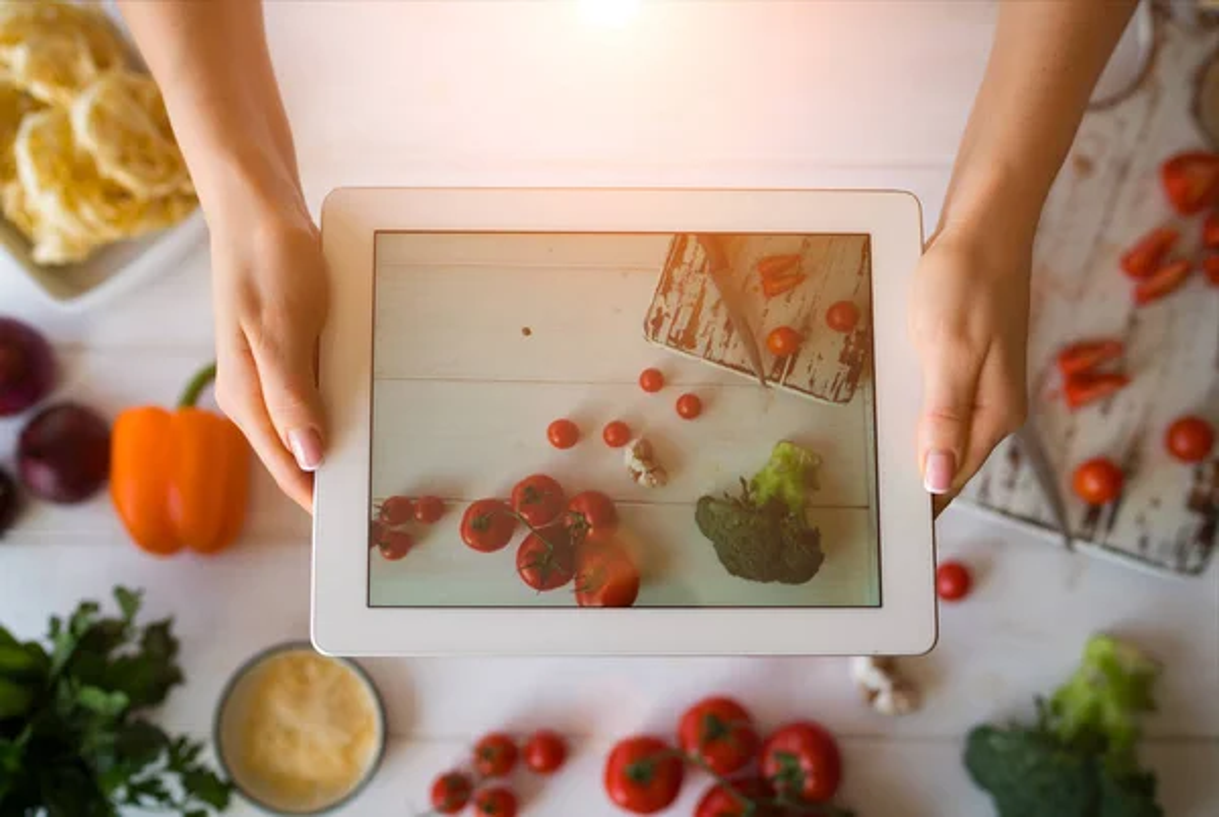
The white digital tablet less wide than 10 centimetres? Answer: No.
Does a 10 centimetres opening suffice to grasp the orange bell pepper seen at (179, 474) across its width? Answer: Yes.
